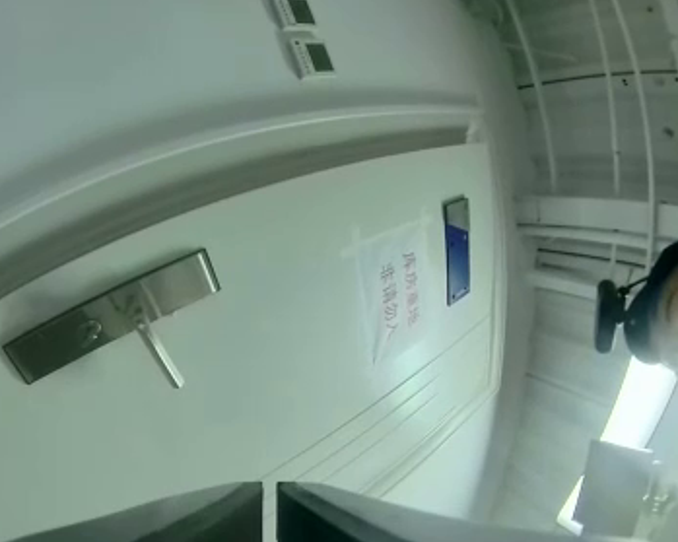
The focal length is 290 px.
[request] What's the distance from my viewpoint to the point at (x=443, y=199)?
Options: 88.5 cm | 145.1 cm
[reply] 88.5 cm
[request] Give me the depth of the point at (x=53, y=265).
Options: 18.5 cm | 31.3 cm | 10.9 cm | 6.4 cm
[reply] 31.3 cm
[request] Estimate the distance that separates the point at (x=88, y=253) and the point at (x=315, y=348).
Options: 29.1 cm | 47.6 cm
[reply] 47.6 cm
[request] Please tell me the depth of the point at (x=117, y=80) as seen from the camera.
Options: 39.2 cm | 19.4 cm
[reply] 39.2 cm
